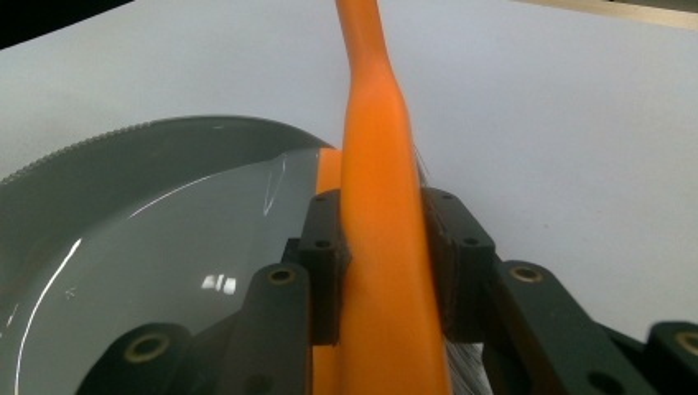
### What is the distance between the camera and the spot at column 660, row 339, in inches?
That's 2.2 inches.

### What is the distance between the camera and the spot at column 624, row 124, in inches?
That's 8.3 inches.

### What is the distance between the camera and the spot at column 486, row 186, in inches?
That's 7.1 inches.

